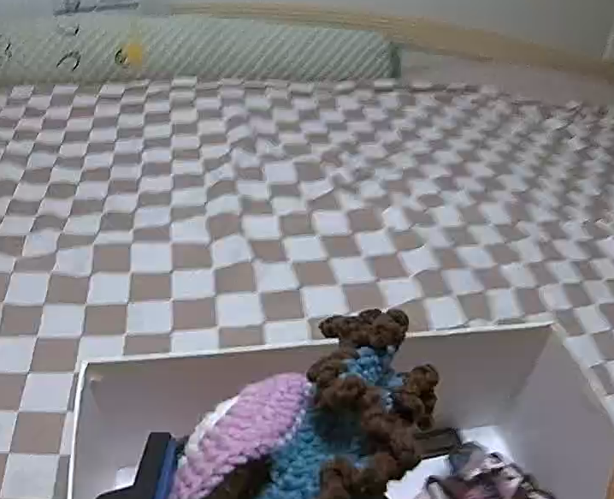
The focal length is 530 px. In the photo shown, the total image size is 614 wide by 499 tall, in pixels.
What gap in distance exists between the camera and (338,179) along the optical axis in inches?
26.05

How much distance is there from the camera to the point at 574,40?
1181 millimetres

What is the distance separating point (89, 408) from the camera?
0.852 feet

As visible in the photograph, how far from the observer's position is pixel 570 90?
1.105m

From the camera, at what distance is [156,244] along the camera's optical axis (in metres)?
0.513

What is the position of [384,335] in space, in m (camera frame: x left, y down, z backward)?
(-0.018, 0.019, -0.116)

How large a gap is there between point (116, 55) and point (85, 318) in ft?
1.964

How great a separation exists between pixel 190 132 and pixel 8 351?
43.6 cm

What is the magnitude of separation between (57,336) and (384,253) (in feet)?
1.098

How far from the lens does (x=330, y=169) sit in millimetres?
681

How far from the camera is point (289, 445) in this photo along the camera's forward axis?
9.4 centimetres

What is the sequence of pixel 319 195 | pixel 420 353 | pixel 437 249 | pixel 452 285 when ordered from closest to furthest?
pixel 420 353
pixel 452 285
pixel 437 249
pixel 319 195

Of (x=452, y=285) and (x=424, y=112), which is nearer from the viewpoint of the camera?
(x=452, y=285)

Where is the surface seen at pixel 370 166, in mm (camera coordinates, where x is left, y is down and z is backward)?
(-88, -114, -709)

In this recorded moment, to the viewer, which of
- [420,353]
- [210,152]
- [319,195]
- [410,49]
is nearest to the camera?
[420,353]

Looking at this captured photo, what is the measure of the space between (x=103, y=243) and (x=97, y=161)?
0.197m

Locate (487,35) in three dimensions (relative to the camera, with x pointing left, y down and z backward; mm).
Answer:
(-440, -514, -1130)

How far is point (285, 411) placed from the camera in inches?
3.91

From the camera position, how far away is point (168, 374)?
0.279 m

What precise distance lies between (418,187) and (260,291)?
30.4cm

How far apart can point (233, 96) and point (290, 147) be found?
184 millimetres

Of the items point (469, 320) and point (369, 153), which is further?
point (369, 153)
